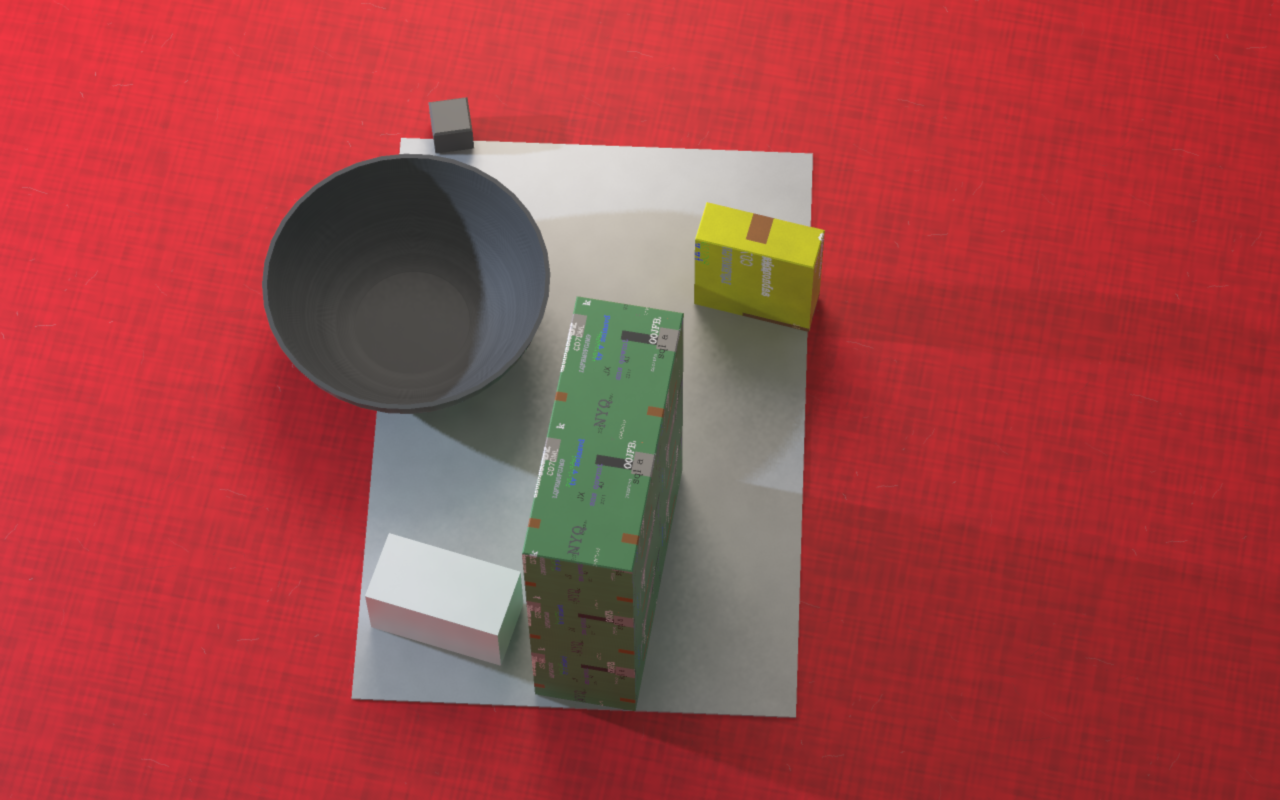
How much further from the lens than the box at (605, 502) is the bowl at (406, 283) in feet? Just the number.

1.0

Say the depth of the cube at (451, 125). Report lengths in feet. Just the number.

7.4

Let me know the depth of the block at (444, 599). Report lengths in feet. Just the number.

6.8

